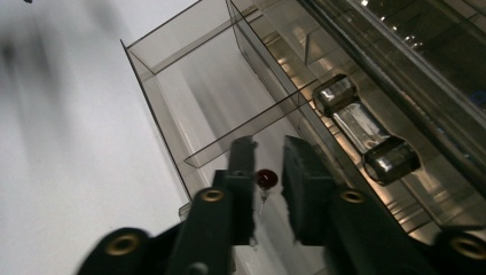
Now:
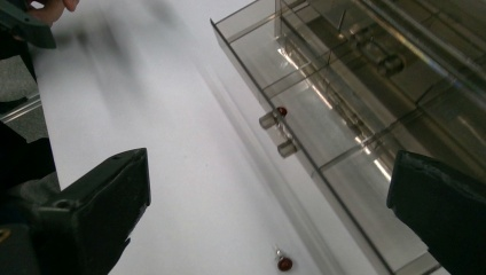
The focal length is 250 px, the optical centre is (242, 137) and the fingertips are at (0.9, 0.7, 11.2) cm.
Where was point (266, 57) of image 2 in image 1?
[226, 80]
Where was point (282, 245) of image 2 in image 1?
out of view
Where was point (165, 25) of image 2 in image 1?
[106, 34]
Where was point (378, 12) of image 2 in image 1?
[361, 54]
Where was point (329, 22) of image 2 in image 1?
[290, 46]
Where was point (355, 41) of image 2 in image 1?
[323, 104]
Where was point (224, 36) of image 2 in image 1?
[146, 64]
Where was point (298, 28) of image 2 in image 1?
[256, 45]
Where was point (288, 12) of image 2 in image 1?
[242, 21]
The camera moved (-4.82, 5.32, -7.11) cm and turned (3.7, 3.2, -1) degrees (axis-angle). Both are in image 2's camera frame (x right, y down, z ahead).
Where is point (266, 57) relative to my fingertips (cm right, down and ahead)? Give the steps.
Same point in image 1: (226, 80)
Lens distortion: small
Corrected for the turn = (226, 80) rotated by (-3.7, -3.2, 1) degrees = (213, 96)
Shift in x = 213 - 266 = -53 px
Pixels from centre = 213 - 242 = -29 px
Depth = (focal length * move right - pixels from centre * move ahead) / shift = (250 * (-4.82) - (-29) * (-7.11)) / (-53) = (-1205 - 206.19) / (-53) = -1411.19 / (-53) = 26.6 cm
Right of the camera = (x - centre x) * depth / focal length = (266 - 242) * 26.6 / 250 = 2.6 cm
Down from the camera = (y - centre y) * depth / focal length = (57 - 137) * 26.6 / 250 = -8.5 cm
Offset = (right, down, depth) - fingertips = (2.6, -8.5, 26.6) - (0.9, 0.7, 11.2) = (1.7, -9.2, 15.4) cm
Between the fingers? no
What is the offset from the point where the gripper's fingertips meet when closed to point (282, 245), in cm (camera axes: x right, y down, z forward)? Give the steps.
Same point in image 1: out of view, so can't triangulate
Depth by eye ~ 19.0 cm
Right of the camera = (x - centre x) * depth / focal length = (282 - 242) * 19.0 / 250 = 3.0 cm
Down from the camera = (y - centre y) * depth / focal length = (245 - 137) * 19.0 / 250 = 8.2 cm
Offset = (right, down, depth) - fingertips = (3.0, 8.2, 19.0) - (0.9, 0.7, 11.2) = (2.1, 7.5, 7.8) cm
Between the fingers? no
